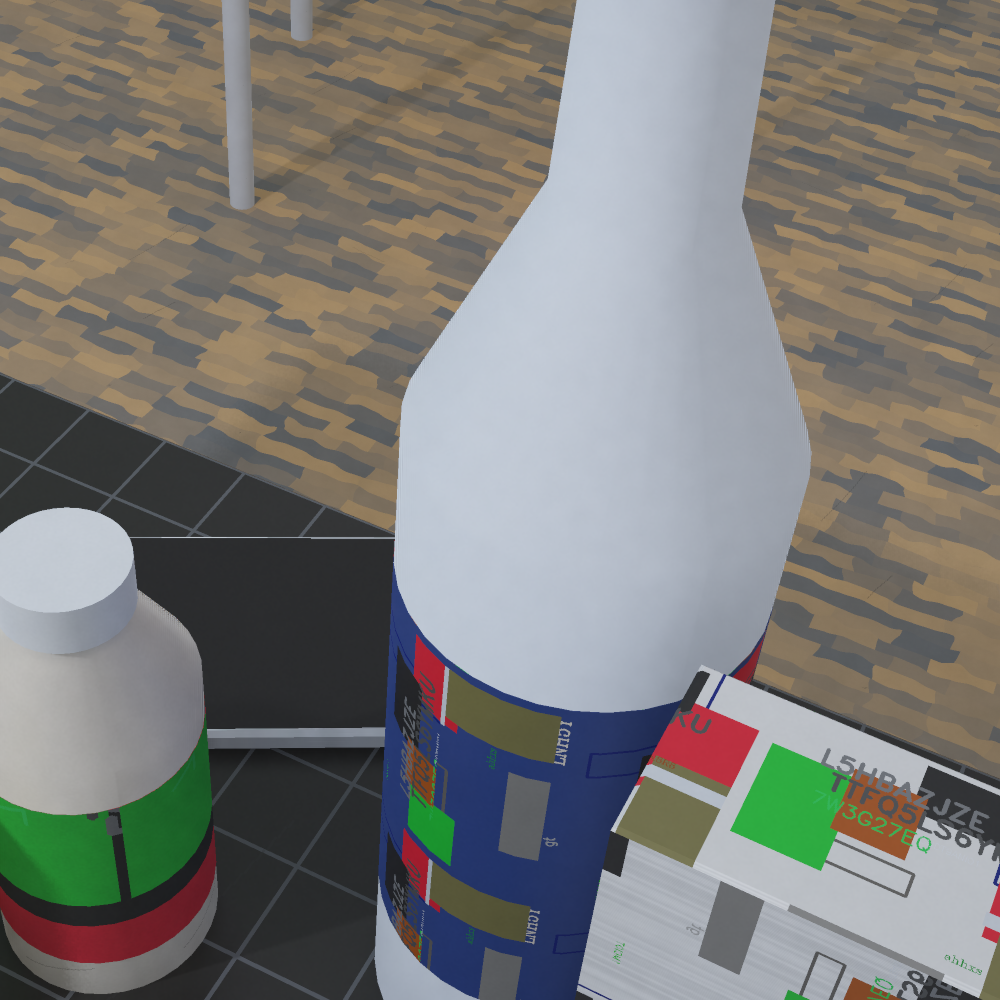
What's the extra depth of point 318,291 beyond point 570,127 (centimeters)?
159.8 cm.

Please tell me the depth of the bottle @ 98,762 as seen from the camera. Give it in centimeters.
Approximately 36.8 cm.

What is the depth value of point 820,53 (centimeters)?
Around 230.7 cm.

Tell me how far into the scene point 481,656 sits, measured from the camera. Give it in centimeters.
Estimated at 31.4 cm.

